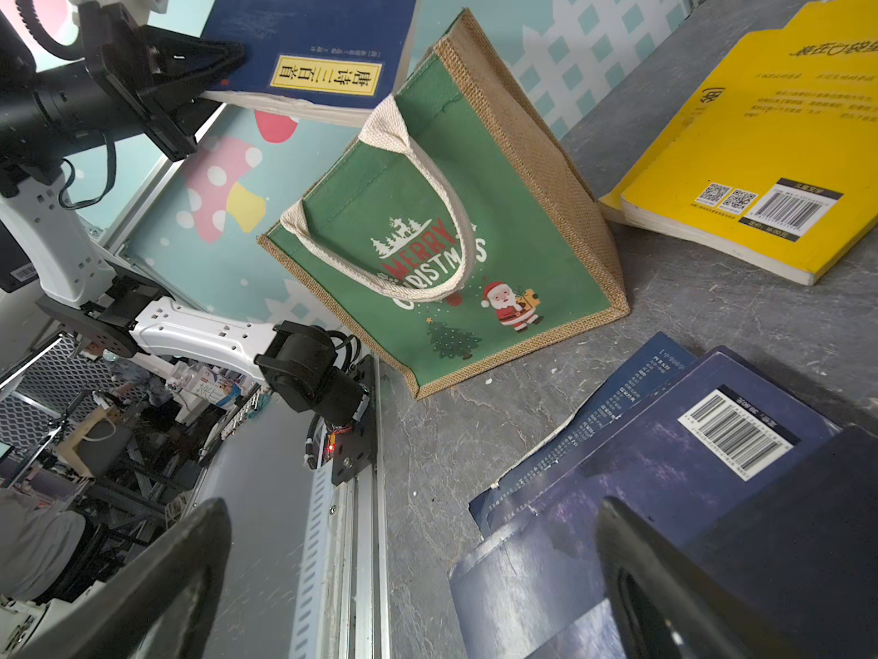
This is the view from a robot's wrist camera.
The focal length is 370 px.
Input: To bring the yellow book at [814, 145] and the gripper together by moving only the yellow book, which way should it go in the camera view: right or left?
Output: Left.
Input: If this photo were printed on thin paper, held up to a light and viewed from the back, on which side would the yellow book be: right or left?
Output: Left.
